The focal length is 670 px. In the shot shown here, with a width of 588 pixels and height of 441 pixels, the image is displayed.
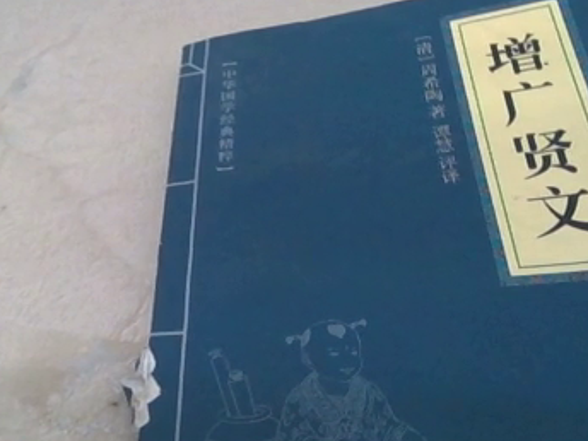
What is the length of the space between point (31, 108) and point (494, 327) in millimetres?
160

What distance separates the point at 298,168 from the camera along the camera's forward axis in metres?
0.186

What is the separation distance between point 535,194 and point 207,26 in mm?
128

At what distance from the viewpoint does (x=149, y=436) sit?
0.144 m

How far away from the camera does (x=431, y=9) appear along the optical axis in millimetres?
223

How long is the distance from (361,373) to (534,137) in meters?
0.081

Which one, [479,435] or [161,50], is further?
[161,50]

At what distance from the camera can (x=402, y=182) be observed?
0.581 ft

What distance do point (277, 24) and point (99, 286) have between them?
11.5 centimetres

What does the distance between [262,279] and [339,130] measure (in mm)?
51

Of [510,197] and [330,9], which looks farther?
[330,9]

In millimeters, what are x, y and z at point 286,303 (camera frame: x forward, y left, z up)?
(162, 2, -20)

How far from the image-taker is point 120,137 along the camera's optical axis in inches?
8.18

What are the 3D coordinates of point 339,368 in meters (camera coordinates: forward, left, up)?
(0.150, -0.010, -0.033)

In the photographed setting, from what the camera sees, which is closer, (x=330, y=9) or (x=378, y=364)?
(x=378, y=364)

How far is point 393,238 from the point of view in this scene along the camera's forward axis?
167 millimetres

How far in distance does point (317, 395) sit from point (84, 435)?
0.181 ft

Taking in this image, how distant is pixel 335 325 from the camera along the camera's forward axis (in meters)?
0.156

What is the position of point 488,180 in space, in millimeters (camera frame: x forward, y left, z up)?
(175, -48, 10)

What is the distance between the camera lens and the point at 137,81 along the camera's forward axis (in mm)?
223

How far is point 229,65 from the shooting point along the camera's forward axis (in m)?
0.219
